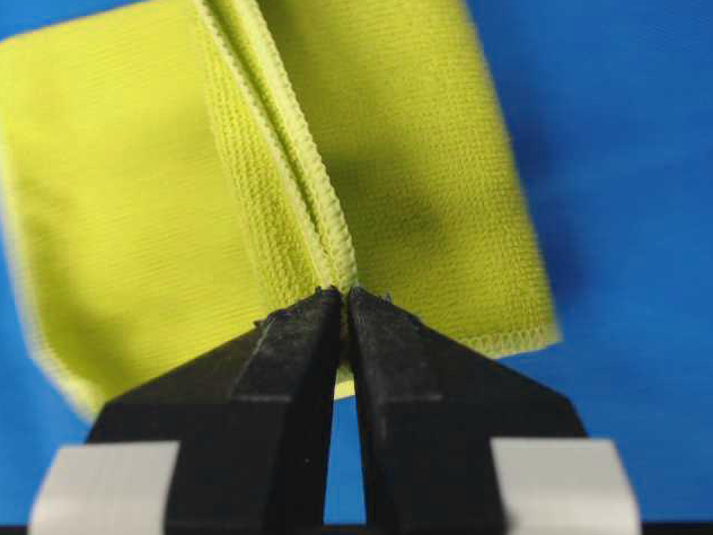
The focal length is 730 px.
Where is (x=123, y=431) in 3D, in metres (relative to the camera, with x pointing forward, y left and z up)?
(0.077, 0.025, -0.017)

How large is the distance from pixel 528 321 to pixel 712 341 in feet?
0.219

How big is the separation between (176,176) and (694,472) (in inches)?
6.93

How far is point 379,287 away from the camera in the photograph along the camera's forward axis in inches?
7.67

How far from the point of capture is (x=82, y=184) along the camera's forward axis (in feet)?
0.709

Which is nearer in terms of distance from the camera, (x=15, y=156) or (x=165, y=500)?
(x=165, y=500)

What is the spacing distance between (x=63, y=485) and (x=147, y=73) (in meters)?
0.172

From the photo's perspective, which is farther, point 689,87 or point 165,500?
point 689,87

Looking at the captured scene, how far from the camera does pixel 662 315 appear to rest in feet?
0.730

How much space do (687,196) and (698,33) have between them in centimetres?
5.2

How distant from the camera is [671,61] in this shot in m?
0.231

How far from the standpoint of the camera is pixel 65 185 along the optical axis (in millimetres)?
216

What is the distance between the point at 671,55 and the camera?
231mm

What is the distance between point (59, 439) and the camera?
233 millimetres

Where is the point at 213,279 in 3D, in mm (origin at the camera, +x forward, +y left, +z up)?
(210, 41, -3)

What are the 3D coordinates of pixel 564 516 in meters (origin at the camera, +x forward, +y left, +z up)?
(0.068, -0.019, -0.023)

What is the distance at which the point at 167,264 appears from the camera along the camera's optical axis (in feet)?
0.692

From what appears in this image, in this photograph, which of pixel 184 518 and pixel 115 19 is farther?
pixel 115 19

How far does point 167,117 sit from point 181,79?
1.2cm

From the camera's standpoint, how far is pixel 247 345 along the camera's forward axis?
111 mm

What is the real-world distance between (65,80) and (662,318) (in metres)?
0.193
